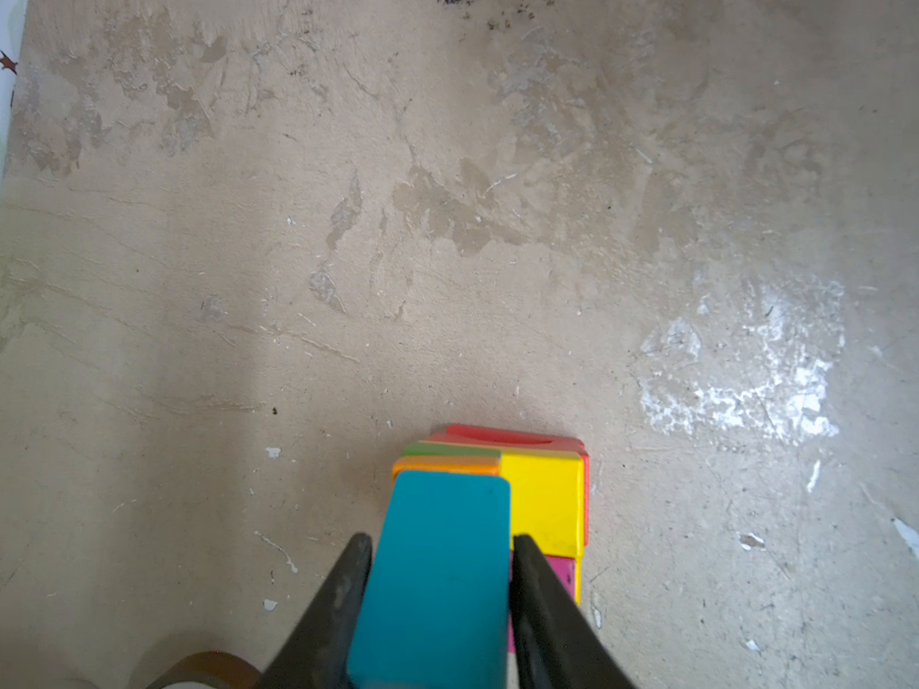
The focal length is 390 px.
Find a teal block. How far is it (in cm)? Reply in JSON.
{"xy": [429, 639], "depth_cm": 7.3}
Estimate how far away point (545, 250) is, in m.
0.191
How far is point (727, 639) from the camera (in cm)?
16.0
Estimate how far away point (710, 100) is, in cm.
18.4
